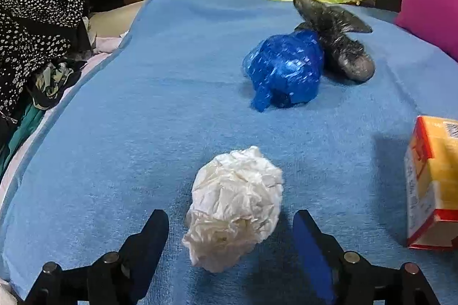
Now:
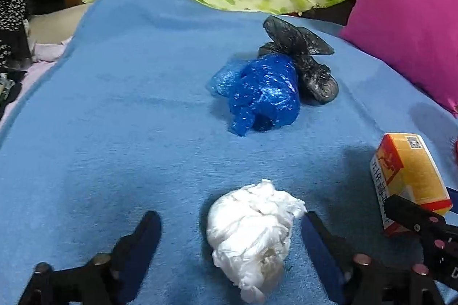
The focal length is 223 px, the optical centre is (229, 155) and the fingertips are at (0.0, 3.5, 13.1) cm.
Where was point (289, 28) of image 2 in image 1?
[314, 3]
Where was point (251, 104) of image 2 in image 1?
[265, 78]
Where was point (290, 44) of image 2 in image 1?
[318, 20]
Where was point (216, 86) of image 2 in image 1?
[246, 66]
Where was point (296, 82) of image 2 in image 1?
[320, 56]
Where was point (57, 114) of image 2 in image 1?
[104, 95]
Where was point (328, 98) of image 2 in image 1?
[362, 75]
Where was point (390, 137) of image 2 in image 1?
[424, 120]
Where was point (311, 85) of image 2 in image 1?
[340, 61]
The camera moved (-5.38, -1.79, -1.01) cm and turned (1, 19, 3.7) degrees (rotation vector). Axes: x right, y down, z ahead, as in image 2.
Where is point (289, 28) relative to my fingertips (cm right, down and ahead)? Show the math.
Match in image 1: (314, 3)
Lens distortion: too large to triangulate
Estimated depth ~ 23.2 cm
Right of the camera ~ 7.4 cm
Down from the camera ~ -15.5 cm
From the fingertips = (right, down, depth) - fingertips = (7.4, -15.5, 23.2) - (0.0, 3.5, 13.1) = (7.4, -19.0, 10.1) cm
Between the fingers? no
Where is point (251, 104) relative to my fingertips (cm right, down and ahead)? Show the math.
Match in image 1: (265, 78)
Lens distortion: small
Corrected for the turn = (265, 78) rotated by (-1, -19, -3.7) degrees = (185, 82)
Disparity in x = 185 - 251 = -66 px
Pixels from centre = 185 - 229 = -44 px
Depth = (focal length * move right - pixels from centre * move ahead) / disparity = (223 * (-5.38) - (-44) * (-1.01)) / (-66) = (-1199.74 - 44.44) / (-66) = -1244.18 / (-66) = 18.9 cm
Right of the camera ~ 2.0 cm
Down from the camera ~ -4.4 cm
From the fingertips = (right, down, depth) - fingertips = (2.0, -4.4, 18.9) - (0.0, 3.5, 13.1) = (2.0, -7.9, 5.8) cm
Between the fingers? no
